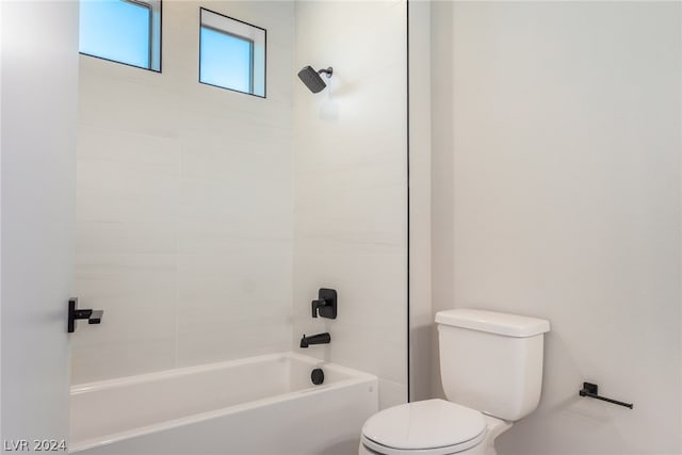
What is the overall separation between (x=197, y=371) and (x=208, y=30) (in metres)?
1.75

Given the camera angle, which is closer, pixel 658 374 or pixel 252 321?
pixel 658 374

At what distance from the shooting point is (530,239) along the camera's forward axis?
1800mm

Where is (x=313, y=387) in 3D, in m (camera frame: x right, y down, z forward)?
(-0.13, 0.75, 2.18)

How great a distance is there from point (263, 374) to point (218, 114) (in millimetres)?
1381

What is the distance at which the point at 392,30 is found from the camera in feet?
6.98

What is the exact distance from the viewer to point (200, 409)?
2205 mm

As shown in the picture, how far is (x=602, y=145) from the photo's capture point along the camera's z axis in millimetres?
1612

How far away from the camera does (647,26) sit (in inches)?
59.7

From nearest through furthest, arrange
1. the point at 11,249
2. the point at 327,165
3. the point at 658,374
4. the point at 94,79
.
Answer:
the point at 11,249, the point at 658,374, the point at 94,79, the point at 327,165

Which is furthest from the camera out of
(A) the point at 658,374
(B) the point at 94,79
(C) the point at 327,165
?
(C) the point at 327,165

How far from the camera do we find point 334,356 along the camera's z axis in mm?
2334

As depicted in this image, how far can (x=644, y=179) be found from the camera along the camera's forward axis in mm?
1512

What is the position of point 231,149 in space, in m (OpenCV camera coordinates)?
(-0.58, -0.41, 2.45)

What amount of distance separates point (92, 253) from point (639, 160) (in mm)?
2151

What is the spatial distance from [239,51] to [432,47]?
1.07 m

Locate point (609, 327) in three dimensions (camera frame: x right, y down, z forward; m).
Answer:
(0.92, 0.34, 1.58)

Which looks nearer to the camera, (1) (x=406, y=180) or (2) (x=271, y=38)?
(1) (x=406, y=180)

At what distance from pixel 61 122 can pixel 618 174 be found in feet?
5.40

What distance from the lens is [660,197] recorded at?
1474mm

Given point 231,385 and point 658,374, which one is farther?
point 231,385

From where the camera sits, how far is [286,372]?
8.25ft

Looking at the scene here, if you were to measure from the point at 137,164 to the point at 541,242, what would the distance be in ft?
5.84
